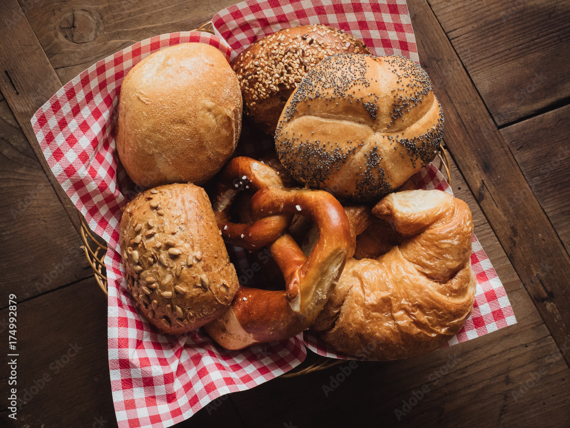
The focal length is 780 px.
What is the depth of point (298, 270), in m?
0.462
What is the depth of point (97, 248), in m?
0.511
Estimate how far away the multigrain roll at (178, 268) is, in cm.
46.8
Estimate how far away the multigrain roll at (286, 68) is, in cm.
49.9
